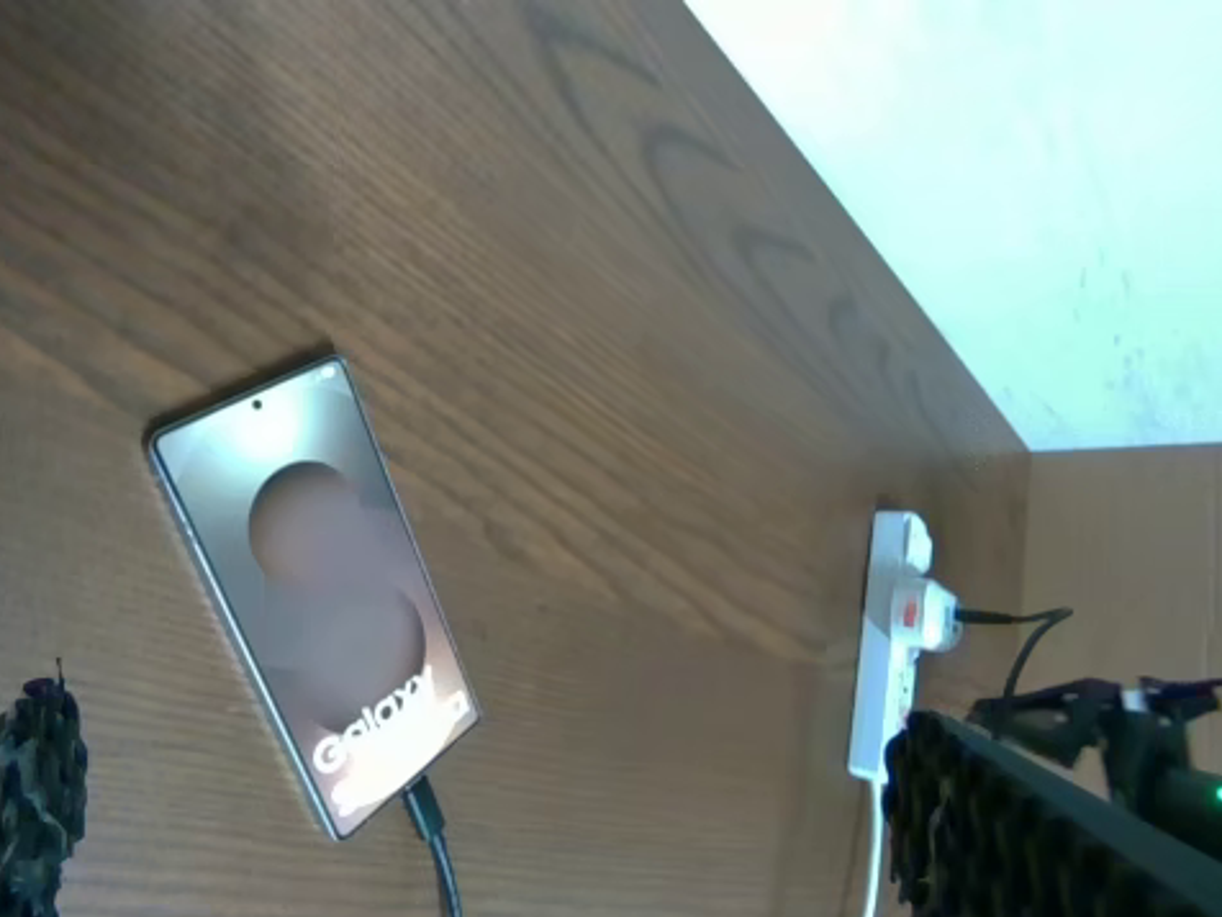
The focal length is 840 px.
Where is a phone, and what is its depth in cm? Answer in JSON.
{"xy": [273, 473], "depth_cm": 28.3}
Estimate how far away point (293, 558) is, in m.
0.29
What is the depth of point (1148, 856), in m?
0.06
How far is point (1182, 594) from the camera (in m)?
0.86
